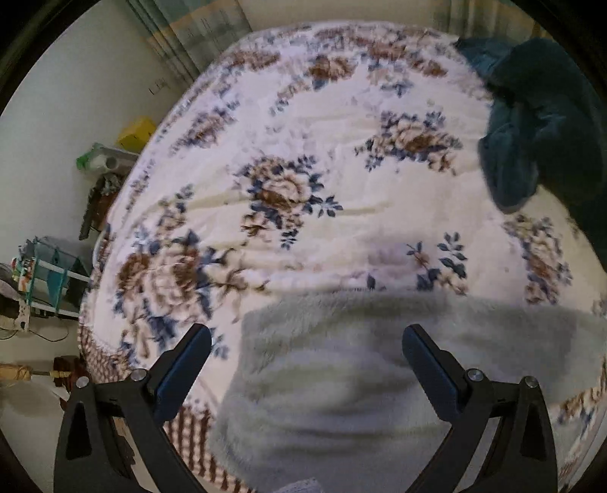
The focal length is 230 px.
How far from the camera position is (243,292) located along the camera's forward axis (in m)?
0.390

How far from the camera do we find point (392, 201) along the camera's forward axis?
38.4cm

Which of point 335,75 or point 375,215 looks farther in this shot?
point 335,75

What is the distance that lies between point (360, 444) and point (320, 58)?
999 millimetres

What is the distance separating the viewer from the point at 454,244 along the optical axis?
0.340 m

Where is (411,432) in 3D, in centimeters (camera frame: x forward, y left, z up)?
(26.5, -17.0, -28.4)

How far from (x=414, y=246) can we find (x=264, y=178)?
1.027 ft

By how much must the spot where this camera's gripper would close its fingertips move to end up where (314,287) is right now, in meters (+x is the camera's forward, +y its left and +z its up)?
(0.242, -0.015, -0.016)

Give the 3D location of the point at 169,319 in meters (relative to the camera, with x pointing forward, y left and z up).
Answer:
(0.406, 0.279, -0.130)

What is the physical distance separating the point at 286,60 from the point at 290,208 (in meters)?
0.616

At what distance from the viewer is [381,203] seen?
15.23 inches

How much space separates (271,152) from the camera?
18.34 inches

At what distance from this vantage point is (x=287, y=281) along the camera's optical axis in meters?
0.382

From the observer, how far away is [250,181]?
453 mm

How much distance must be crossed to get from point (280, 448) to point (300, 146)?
0.580 m

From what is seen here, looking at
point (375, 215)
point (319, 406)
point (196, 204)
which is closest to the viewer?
point (319, 406)

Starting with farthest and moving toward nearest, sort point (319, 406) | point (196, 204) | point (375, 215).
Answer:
1. point (196, 204)
2. point (375, 215)
3. point (319, 406)

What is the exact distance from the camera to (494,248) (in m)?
0.318

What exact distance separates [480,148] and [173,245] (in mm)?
713

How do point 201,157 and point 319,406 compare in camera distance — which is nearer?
point 319,406

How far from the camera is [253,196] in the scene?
441 mm

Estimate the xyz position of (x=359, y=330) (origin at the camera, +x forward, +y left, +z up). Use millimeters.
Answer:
(337, -83, -114)

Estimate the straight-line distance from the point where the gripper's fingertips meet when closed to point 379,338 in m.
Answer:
0.244

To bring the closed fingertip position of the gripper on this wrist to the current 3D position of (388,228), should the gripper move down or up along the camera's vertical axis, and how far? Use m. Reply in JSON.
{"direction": "up", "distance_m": 0.080}

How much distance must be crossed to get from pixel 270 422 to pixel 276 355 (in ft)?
0.400

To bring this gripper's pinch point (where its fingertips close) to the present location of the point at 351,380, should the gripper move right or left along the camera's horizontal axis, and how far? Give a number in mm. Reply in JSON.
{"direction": "right", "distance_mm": 70}
